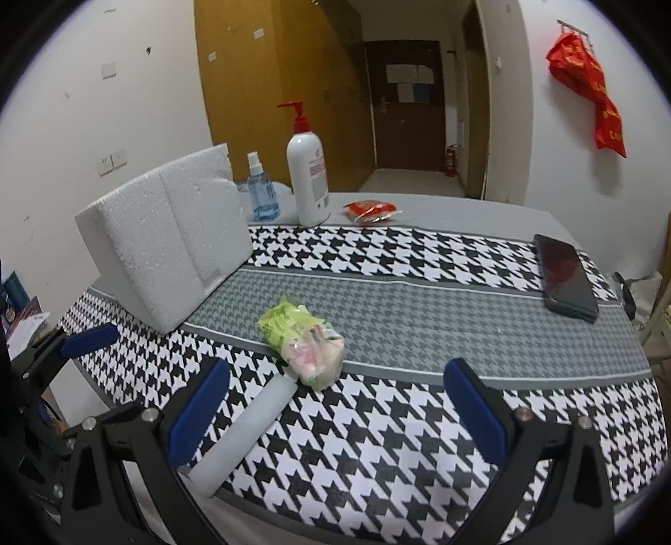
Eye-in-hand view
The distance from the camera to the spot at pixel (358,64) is 228 cm.
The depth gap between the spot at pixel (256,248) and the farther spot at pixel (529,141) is 44 cm.
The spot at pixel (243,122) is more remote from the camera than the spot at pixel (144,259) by 107 cm.
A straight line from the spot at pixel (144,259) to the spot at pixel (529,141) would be 142 cm long.
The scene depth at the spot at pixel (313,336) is 18 cm.
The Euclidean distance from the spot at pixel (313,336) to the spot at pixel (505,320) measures 18 cm.
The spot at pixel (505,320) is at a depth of 20 cm.
